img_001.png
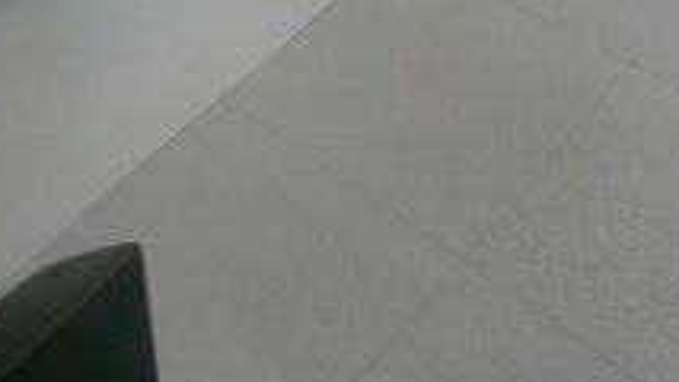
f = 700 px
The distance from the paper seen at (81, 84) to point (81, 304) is 204 mm.
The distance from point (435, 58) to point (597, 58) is 54 mm.
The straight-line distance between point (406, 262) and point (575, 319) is 49 mm.
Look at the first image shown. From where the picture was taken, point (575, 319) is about 177 mm away.
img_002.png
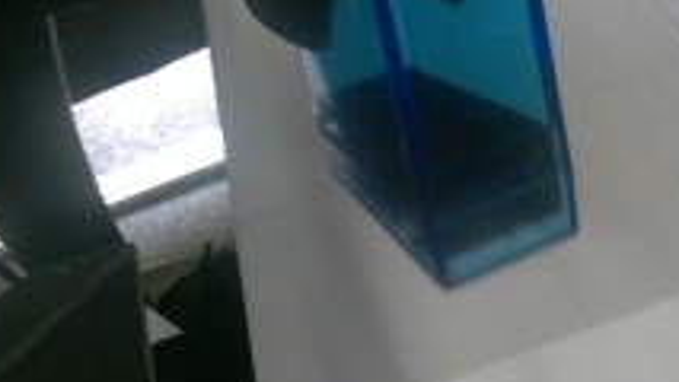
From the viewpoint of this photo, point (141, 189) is 1339 mm away.
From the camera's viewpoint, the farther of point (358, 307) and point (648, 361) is point (358, 307).
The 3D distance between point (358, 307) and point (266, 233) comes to 55 mm.
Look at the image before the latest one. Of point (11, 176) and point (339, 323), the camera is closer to point (339, 323).
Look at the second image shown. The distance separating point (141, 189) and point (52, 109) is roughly 983 mm.
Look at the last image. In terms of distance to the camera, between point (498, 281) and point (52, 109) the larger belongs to point (52, 109).
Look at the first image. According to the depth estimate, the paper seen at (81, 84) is 256 mm from the camera.
